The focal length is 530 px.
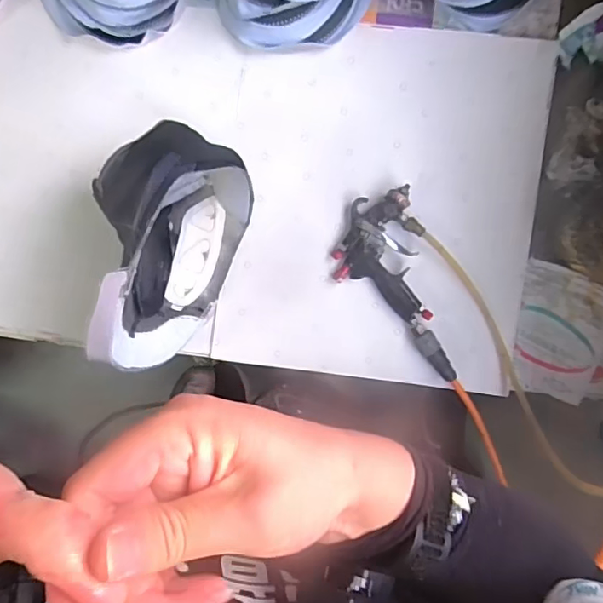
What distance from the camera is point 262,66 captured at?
0.721m

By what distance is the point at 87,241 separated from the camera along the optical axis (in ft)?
2.435

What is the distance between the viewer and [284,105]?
0.721 m

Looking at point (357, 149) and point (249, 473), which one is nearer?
point (249, 473)

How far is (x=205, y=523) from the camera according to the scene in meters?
0.197

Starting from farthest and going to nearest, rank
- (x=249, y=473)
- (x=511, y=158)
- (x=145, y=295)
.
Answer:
(x=511, y=158)
(x=145, y=295)
(x=249, y=473)

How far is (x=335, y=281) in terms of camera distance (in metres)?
0.716

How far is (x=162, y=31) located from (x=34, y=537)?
0.699m

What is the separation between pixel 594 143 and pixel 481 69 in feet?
0.583

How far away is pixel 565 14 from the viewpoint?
0.712 metres

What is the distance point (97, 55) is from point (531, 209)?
61.4cm

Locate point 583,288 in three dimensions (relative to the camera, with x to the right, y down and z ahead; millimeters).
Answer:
(348, -16, 657)

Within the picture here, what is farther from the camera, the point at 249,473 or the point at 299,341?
the point at 299,341

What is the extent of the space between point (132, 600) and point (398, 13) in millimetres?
742

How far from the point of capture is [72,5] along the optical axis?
699mm

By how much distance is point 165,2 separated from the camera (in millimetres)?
689

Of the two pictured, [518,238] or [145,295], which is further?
[518,238]

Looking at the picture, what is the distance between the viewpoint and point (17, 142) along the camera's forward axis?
2.348 feet

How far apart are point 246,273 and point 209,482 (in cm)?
52.6

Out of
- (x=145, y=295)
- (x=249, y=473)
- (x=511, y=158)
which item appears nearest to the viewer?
(x=249, y=473)

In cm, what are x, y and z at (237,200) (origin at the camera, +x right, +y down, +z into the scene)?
(-8.2, -12.9, 68.2)

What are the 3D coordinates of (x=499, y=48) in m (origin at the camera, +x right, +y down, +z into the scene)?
(0.258, -0.331, 0.695)

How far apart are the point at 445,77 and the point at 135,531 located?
2.254ft
